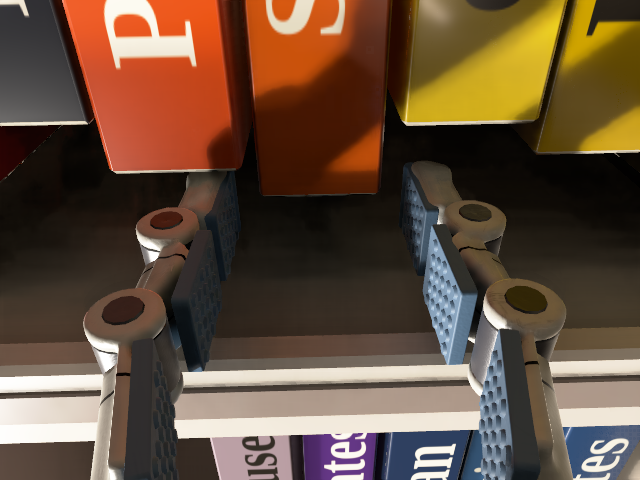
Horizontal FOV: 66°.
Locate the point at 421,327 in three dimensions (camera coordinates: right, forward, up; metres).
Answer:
(0.031, 0.149, -0.026)

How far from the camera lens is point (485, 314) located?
3.81 inches

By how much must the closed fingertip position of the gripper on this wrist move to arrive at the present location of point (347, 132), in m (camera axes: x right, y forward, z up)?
(0.007, -0.005, 0.026)

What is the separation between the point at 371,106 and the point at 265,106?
0.092 ft

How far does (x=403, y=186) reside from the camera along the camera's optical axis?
14.9 centimetres

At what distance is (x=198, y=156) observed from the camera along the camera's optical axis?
0.13m

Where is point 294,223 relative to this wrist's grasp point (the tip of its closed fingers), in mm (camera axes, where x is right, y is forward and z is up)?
(-10, 57, 3)

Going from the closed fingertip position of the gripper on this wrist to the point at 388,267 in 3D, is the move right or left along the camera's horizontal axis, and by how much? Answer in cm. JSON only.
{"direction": "right", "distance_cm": 2.4}

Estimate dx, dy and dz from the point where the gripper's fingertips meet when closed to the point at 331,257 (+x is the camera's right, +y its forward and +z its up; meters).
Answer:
(0.004, 0.038, -0.010)

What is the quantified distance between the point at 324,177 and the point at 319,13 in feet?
0.14

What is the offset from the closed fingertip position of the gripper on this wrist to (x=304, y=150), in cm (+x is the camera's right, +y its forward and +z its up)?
(-0.5, -0.2, 2.1)

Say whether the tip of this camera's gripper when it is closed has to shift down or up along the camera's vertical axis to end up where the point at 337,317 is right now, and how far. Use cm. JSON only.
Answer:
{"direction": "down", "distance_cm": 2.8}

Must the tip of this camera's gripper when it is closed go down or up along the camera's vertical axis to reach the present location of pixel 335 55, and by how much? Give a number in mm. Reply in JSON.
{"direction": "up", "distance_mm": 42}

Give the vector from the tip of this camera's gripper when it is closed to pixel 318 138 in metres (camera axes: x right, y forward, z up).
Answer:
(-0.001, -0.004, 0.024)

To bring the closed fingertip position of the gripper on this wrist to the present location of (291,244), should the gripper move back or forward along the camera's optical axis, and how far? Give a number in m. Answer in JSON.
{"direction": "forward", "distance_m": 0.045}

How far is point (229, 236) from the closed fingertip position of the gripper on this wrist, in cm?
2.6

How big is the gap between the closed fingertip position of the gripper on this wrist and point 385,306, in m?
0.04

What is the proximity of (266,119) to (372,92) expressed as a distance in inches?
1.14

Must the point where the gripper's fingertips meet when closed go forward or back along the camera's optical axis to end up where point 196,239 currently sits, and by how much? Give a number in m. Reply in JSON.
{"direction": "back", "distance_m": 0.024}

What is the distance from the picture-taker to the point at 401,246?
0.18 meters
